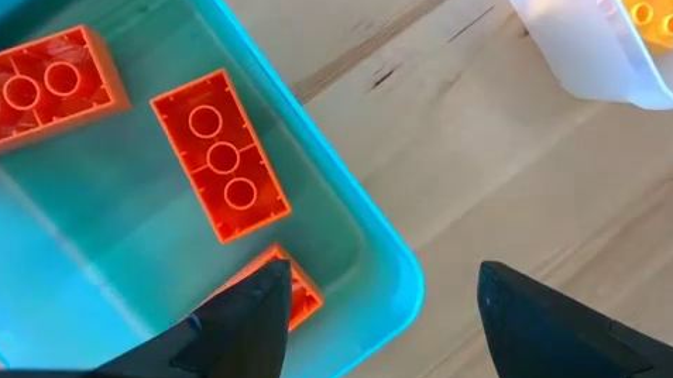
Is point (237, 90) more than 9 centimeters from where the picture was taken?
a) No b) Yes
b
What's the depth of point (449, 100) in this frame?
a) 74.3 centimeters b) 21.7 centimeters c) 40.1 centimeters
b
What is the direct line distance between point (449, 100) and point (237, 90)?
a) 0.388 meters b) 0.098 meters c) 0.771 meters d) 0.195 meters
b
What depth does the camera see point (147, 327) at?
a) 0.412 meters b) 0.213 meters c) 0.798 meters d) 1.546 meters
b
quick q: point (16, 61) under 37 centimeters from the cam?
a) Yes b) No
a
